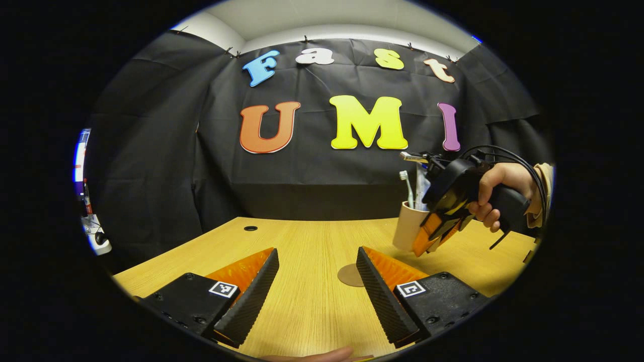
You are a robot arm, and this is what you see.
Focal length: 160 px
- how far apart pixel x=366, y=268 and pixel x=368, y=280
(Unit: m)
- ~0.013 meters.
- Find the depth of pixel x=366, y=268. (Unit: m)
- ~0.111 meters.
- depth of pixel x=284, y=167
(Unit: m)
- ~0.659 meters.
